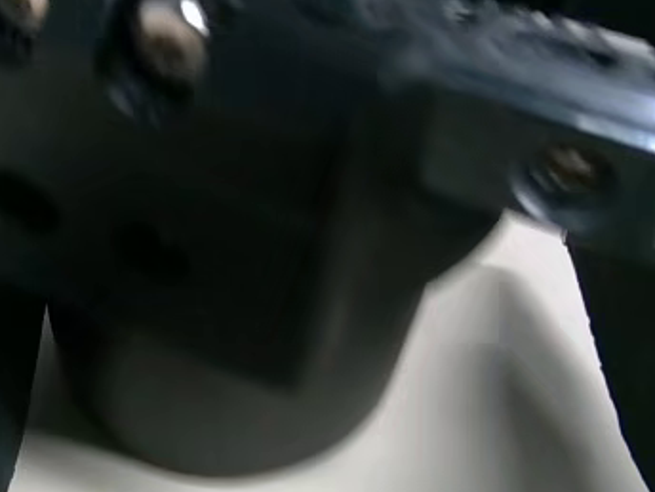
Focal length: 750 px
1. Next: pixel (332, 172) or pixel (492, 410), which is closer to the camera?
pixel (332, 172)
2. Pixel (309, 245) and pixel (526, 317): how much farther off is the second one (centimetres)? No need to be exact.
6 centimeters
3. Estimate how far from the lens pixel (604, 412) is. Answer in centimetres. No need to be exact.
10 centimeters
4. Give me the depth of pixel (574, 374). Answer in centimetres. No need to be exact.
11 centimeters
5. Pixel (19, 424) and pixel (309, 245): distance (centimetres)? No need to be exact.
5 centimeters
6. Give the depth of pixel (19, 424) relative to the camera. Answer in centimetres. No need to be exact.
9 centimeters
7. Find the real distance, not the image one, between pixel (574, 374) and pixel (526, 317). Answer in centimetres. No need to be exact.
1 centimeter
